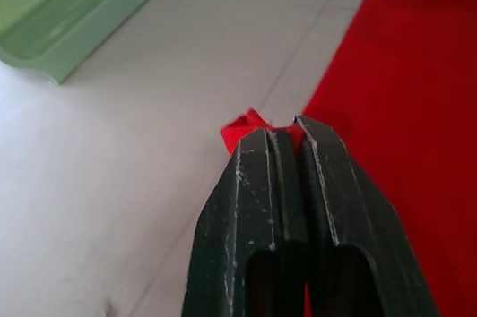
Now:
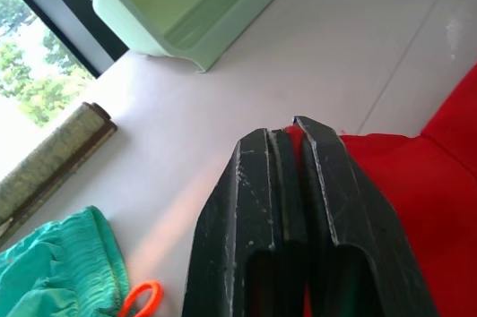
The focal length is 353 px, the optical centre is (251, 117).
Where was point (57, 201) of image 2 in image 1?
out of view
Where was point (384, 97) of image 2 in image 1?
hidden
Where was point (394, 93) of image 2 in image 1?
hidden
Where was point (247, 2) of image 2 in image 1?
[114, 3]
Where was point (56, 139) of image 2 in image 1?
out of view
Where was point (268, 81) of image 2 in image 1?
[126, 110]
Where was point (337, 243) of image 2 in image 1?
on the gripper
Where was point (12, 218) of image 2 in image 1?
out of view
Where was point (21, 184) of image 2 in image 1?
out of view
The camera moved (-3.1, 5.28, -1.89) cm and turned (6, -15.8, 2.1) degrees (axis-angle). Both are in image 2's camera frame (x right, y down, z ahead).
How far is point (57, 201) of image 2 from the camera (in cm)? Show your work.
Match in image 1: out of view, so can't triangulate
Estimated depth ≈ 31.8 cm
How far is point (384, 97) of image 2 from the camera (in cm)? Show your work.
Match in image 1: hidden, so can't triangulate
Estimated depth ≈ 21.0 cm
